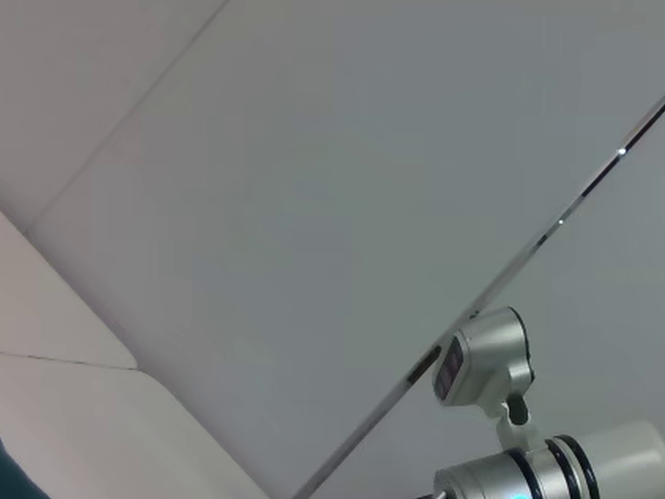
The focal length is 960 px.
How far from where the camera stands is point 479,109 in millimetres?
874

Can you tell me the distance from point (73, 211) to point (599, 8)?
53.5cm

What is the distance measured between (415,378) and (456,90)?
0.266 m

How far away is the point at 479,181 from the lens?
86.6 cm

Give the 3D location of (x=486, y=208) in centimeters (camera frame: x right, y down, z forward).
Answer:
(13.8, -3.7, 86.2)

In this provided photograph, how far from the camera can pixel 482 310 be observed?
0.851 m

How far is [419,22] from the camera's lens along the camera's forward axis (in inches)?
35.37

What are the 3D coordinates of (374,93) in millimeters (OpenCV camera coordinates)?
(39, -145, 902)

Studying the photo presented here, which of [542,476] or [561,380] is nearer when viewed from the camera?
[542,476]

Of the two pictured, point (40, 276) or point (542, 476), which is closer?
point (542, 476)

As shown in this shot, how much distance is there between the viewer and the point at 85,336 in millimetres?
869

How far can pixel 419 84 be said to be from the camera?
0.891m

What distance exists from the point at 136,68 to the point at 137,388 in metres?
0.323

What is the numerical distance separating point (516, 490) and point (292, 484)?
34.5 centimetres

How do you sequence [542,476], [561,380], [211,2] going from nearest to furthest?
[542,476] < [561,380] < [211,2]

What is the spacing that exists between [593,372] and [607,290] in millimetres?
72

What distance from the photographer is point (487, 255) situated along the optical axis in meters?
0.856

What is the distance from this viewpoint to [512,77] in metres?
0.869

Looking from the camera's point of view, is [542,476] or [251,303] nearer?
[542,476]

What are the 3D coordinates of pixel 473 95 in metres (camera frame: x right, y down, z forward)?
(0.128, -0.140, 0.877)

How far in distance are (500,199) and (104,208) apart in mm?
388

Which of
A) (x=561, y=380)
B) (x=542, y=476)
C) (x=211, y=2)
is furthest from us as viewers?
(x=211, y=2)

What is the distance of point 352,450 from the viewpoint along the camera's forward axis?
0.864 m
